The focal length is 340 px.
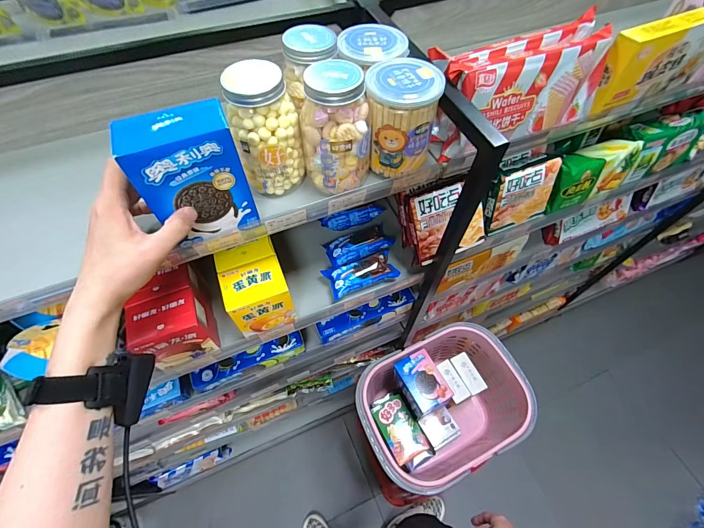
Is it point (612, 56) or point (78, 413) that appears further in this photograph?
point (612, 56)

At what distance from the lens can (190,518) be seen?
1.274 meters

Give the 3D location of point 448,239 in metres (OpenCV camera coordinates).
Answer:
(0.140, -0.035, 0.498)

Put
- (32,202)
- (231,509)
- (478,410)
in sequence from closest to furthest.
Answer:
(32,202) < (478,410) < (231,509)

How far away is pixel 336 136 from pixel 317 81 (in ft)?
0.180

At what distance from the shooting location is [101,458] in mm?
297

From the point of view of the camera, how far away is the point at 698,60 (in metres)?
0.520

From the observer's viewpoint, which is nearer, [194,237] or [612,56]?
[194,237]

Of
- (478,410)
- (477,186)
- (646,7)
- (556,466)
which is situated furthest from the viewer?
(556,466)

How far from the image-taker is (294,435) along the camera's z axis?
1386 mm

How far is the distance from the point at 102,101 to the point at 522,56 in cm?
56.0

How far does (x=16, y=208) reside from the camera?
0.447m

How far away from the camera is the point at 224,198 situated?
36.1cm

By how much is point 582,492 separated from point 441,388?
113.5 centimetres

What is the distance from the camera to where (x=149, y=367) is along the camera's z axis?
14.83 inches

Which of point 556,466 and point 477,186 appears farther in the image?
point 556,466

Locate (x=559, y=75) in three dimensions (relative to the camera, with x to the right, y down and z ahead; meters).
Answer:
(0.266, -0.242, 0.436)

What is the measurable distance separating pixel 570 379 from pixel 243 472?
62.98 inches

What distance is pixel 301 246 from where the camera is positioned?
63.1 cm

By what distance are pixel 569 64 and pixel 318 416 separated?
1356 millimetres

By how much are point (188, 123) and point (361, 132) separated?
0.569 feet

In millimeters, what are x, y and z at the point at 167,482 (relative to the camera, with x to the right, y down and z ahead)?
(-639, 757, 1182)

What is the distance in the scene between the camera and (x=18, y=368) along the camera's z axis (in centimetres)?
42.5
